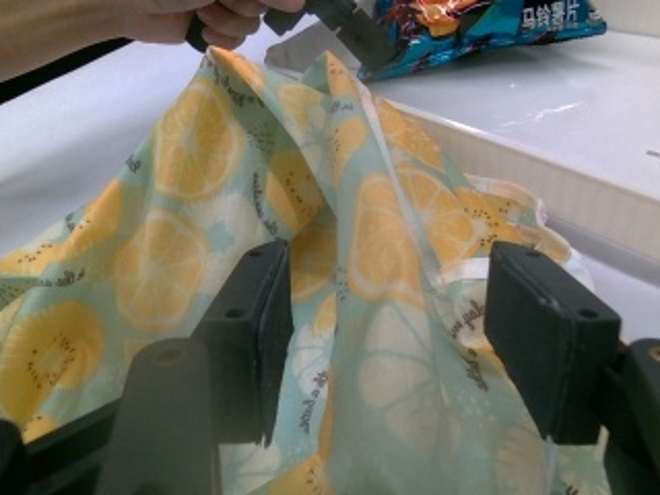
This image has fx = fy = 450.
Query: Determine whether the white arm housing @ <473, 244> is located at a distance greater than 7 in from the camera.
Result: I'd need a view that shows the white arm housing, and this one doesn't.
Query: I'd like the distance from the camera to the spot at <269, 217>. No need to be exact.
Result: 8 in
Query: Depth to the spot at <295, 361>, please. No need to be exact.
Result: 8 in
Query: Estimate the camera's range to the cloth @ <368, 225>. No need to be exact.
Result: 5 in
